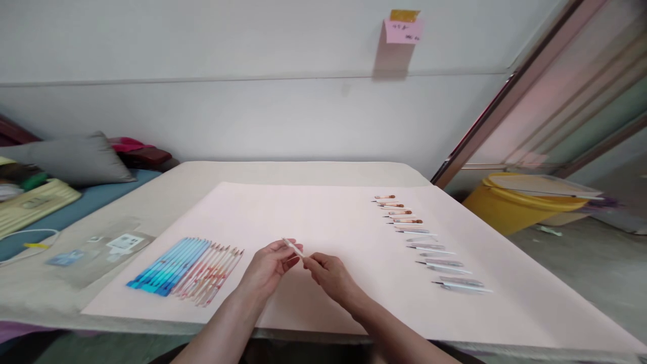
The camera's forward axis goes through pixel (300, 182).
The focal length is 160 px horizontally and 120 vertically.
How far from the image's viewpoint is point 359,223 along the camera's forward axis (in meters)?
0.493

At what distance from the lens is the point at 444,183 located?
1.031 meters

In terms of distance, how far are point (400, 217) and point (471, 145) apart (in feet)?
2.473

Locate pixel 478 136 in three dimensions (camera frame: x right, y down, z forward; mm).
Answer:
(871, -299, 781)

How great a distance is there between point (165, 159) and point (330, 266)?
1.044m

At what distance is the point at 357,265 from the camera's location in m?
0.387

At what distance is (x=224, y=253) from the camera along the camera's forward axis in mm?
412

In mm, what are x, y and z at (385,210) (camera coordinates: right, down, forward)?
(287, 127, 540)

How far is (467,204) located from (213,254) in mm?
1421

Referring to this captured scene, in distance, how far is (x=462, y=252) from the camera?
405 millimetres

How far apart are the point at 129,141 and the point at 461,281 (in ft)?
4.585

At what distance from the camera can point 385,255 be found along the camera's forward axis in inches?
15.84

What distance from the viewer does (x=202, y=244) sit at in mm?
440

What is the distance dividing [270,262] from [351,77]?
33.89 inches

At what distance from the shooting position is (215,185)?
0.700 metres

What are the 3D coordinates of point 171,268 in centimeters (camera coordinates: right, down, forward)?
(-30.3, 27.2, 37.8)

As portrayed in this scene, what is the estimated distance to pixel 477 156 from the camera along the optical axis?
1.312 meters

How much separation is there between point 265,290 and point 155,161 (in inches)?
38.26
